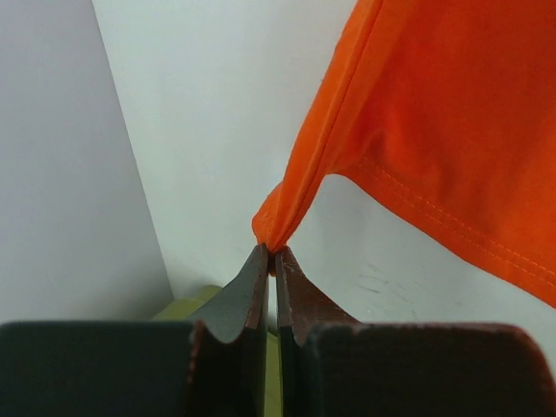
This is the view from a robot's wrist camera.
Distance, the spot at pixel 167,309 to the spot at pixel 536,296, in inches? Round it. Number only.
11
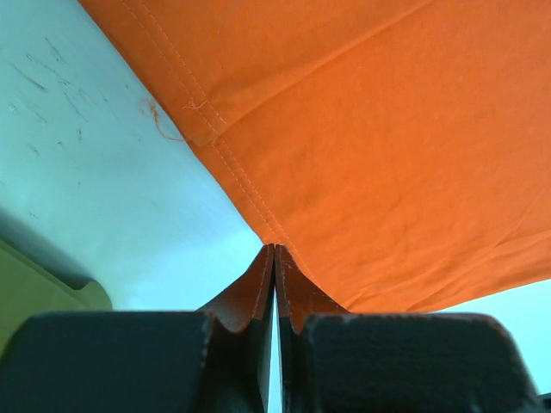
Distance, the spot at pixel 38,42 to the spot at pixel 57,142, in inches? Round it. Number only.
2
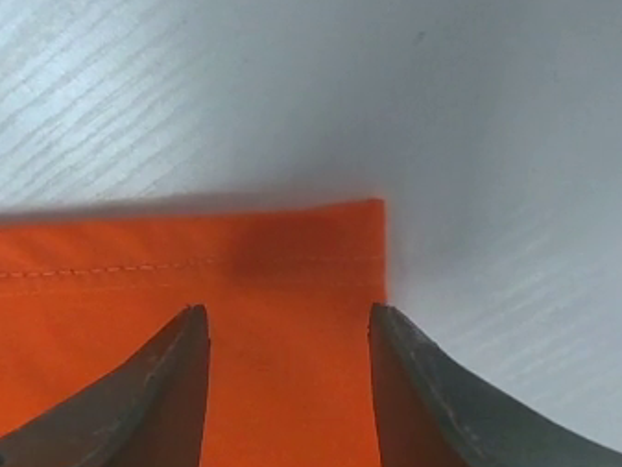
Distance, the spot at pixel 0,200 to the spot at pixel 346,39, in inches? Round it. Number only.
3
